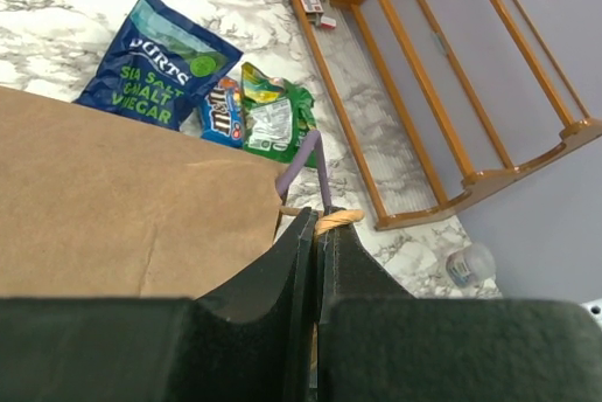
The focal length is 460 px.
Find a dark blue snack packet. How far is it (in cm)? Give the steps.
Location: (161, 63)
Edges: (111, 45), (198, 103)
Span in pixels = sqrt((198 - 111)^2 + (103 - 45)^2) = 105 px
True span ≈ 11.1 cm
Depth = focal length * true span / span in pixels = 460 * 11.1 / 105 = 48.6 cm
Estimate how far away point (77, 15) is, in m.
0.542
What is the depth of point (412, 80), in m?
0.859
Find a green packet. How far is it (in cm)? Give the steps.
Location: (278, 116)
Edges: (244, 113), (312, 113)
Span in pixels = 312 - 244 = 68 px
True span ≈ 9.1 cm
Depth = focal length * true span / span in pixels = 460 * 9.1 / 68 = 61.6 cm
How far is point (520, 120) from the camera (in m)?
0.722
